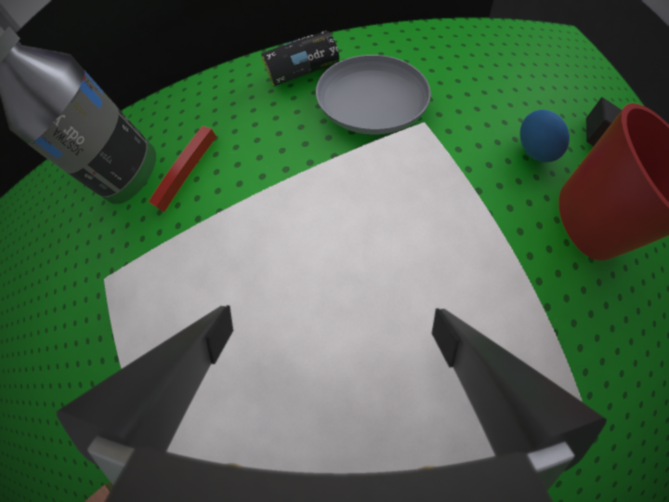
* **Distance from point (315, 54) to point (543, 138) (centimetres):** 18.7 cm
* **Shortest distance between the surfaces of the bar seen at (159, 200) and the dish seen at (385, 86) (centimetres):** 8.8 cm
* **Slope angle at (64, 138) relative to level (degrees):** 90 deg
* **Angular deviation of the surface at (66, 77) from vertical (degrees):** 1 deg
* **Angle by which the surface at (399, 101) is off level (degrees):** 0 deg
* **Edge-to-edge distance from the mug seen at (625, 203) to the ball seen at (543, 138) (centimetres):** 1.4 cm
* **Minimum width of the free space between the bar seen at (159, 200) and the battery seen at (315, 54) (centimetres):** 6.5 cm
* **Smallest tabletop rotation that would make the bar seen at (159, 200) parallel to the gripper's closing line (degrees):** 63 deg
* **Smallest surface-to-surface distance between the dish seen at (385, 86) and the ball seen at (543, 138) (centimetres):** 7.2 cm
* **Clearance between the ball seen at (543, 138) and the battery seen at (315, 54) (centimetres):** 15.8 cm
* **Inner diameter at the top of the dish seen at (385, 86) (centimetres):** 8.6 cm
